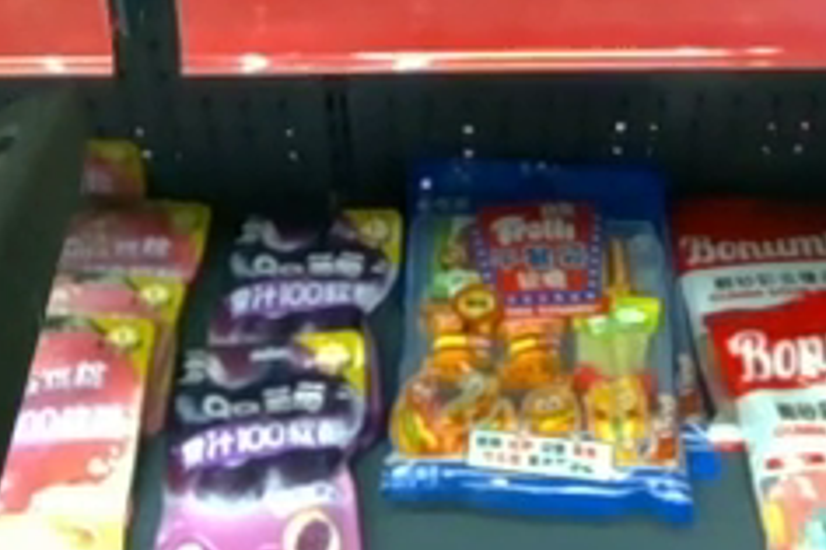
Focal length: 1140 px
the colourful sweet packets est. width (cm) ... 14.9
